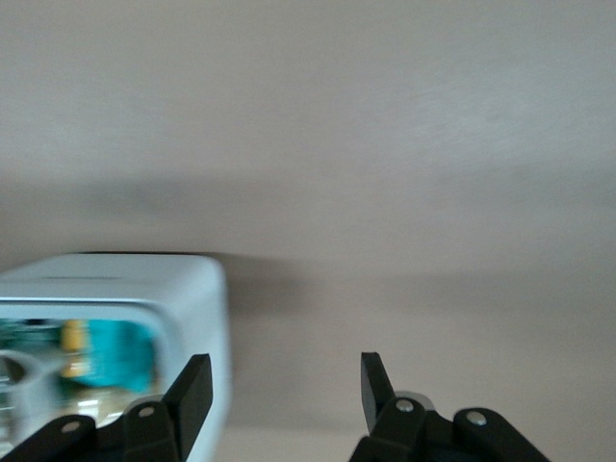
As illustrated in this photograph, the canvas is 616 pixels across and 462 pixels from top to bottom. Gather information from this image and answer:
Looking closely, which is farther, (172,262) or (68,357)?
(172,262)

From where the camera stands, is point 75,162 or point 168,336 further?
point 75,162

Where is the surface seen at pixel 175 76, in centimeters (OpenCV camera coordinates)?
(-10.1, -11.8, 27.9)

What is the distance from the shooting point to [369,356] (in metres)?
0.147

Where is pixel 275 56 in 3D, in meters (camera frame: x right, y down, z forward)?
(-0.026, -0.131, 0.274)

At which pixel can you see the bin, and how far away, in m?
[197,290], 0.239 m

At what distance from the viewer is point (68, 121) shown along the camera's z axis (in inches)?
11.28

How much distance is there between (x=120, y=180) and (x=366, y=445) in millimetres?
279

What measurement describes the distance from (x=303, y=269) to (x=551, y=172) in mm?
208

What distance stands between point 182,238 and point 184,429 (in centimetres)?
20.1

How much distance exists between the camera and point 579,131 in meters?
0.280

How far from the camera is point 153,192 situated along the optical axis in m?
0.295

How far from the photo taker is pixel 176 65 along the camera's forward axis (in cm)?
27.7

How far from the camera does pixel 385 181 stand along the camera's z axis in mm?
290

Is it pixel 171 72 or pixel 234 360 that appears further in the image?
pixel 234 360

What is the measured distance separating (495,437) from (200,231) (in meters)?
0.252

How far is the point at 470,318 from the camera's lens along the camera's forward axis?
1.014 ft

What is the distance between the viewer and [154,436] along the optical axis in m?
0.096
